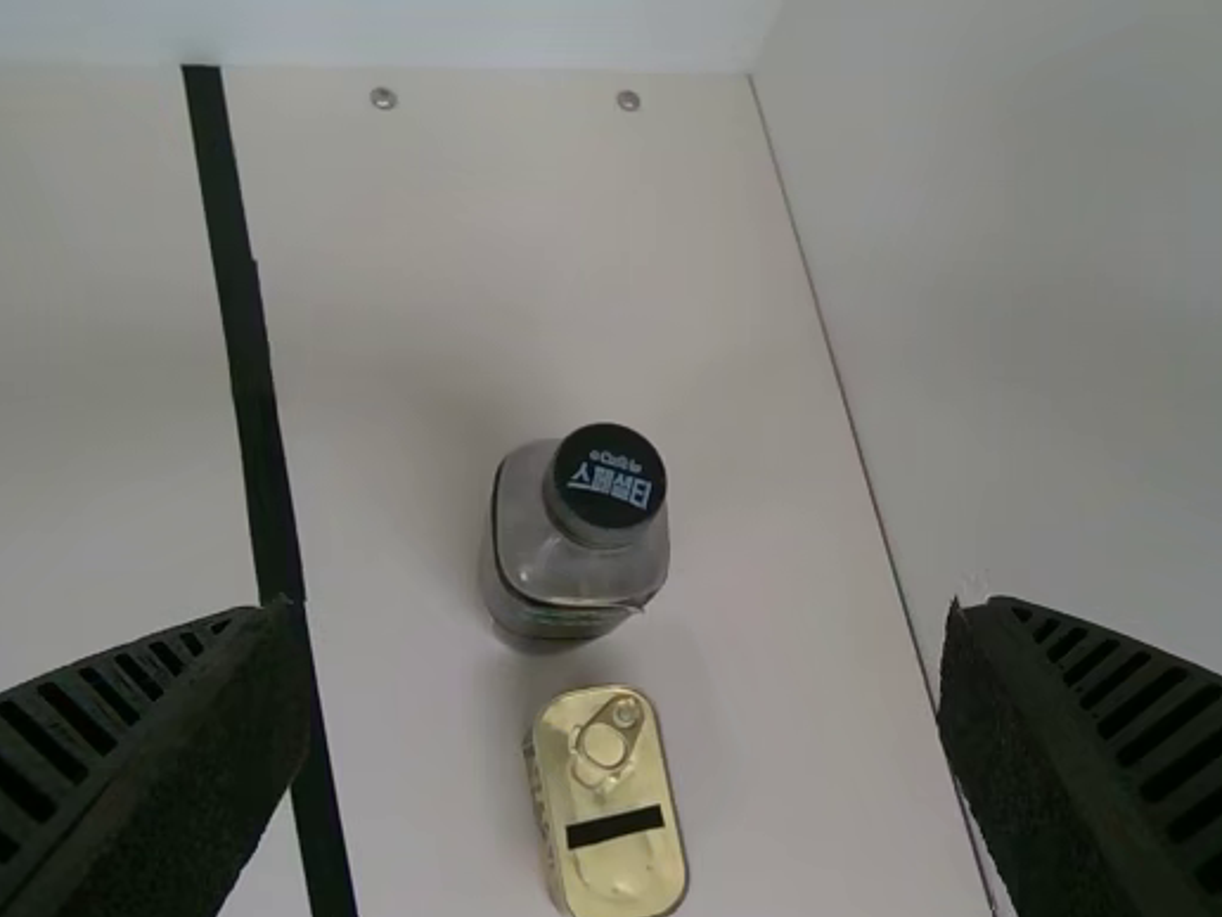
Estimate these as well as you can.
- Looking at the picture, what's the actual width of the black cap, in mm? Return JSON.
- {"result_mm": 37}
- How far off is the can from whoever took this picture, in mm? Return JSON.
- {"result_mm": 400}
